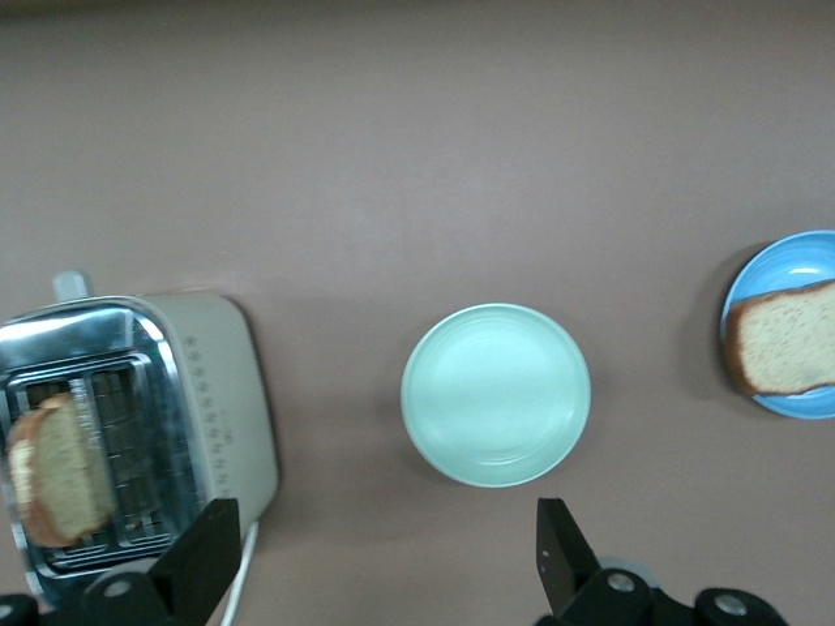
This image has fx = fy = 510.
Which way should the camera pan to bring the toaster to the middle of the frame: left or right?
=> Left
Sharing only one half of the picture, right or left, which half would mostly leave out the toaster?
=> Right
